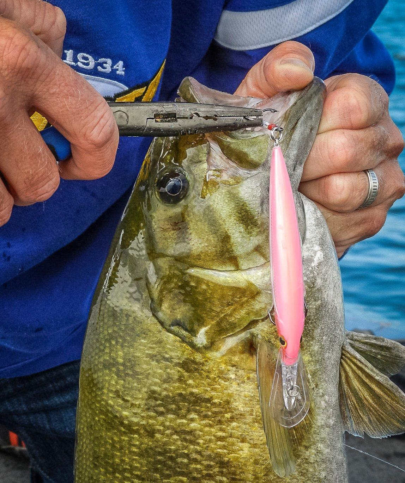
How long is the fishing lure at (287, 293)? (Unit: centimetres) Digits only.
14.0
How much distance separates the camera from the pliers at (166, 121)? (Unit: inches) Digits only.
15.2
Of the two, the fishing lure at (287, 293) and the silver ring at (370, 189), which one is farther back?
silver ring
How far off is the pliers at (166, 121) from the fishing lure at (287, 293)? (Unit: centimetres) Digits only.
9.7
